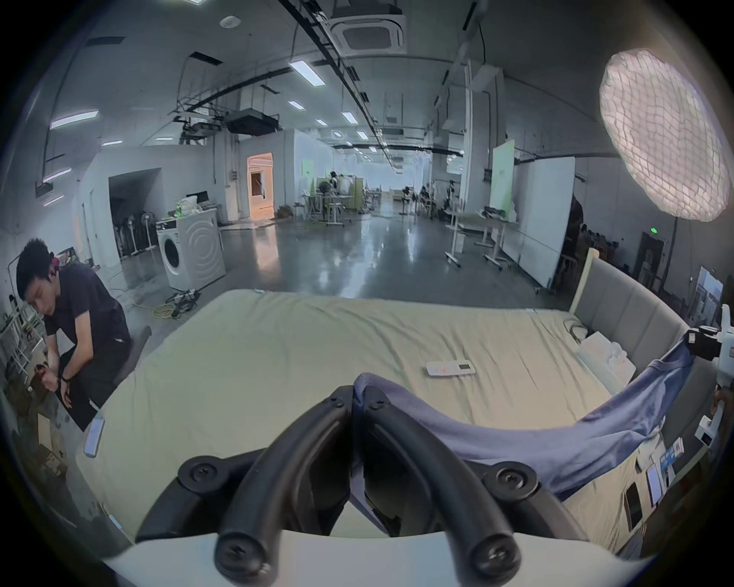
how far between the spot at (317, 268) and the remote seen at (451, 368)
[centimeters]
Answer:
236
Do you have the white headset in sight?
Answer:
nope
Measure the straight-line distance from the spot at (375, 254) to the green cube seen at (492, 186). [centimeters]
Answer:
green cube not found
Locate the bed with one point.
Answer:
(278, 357)
